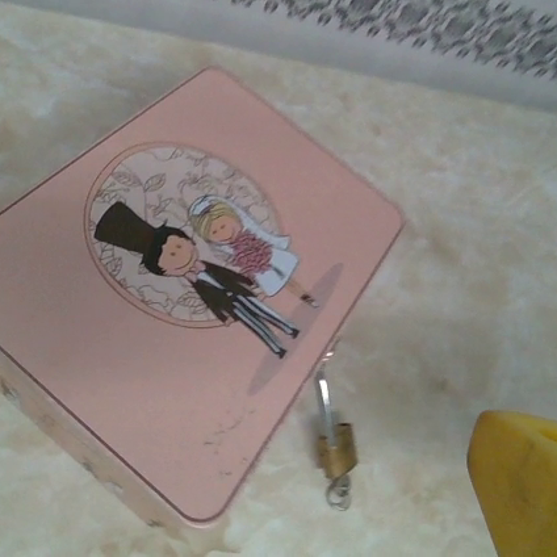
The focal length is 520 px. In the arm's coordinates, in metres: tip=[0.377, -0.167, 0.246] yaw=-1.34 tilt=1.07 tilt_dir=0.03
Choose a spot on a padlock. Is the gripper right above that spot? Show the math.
Padlock: pixel (336, 448)
Spot straight below the gripper: (63, 527)
Offset right in the image ≈ 0.159 m
Offset up in the image ≈ 0.049 m
Image right, in the arm's axes = (cos(yaw), sin(yaw)) = (cos(-1.34), sin(-1.34)) = (0.229, -0.973)
Image up, in the arm's axes = (-sin(yaw), cos(yaw)) = (0.973, 0.229)
Move = offset right × image right + offset up × image up = 0.159 × (0.229, -0.973) + 0.049 × (0.973, 0.229) = (0.084, -0.143) m
New position = tip + move = (0.377, -0.167) + (0.084, -0.143) = (0.461, -0.310) m
Distance to move = √(0.084² + (-0.143)²) = 0.166 m
Lined up (within 0.02 m)? 0.166 ≥ 0.02, so no
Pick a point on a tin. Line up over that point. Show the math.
Tin: pixel (178, 321)
Spot straight below the gripper: (63, 527)
Offset right in the image ≈ 0.033 m
Offset up in the image ≈ 0.089 m
Image right, in the arm's axes = (cos(yaw), sin(yaw)) = (cos(-1.34), sin(-1.34)) = (0.229, -0.973)
Image up, in the arm's axes = (-sin(yaw), cos(yaw)) = (0.973, 0.229)
Move = offset right × image right + offset up × image up = 0.033 × (0.229, -0.973) + 0.089 × (0.973, 0.229) = (0.094, -0.012) m
New position = tip + move = (0.377, -0.167) + (0.094, -0.012) = (0.471, -0.179) m
Distance to move = √(0.094² + (-0.012)²) = 0.095 m
Lined up before moving (within 0.02 m)? 0.095 ≥ 0.02, so no
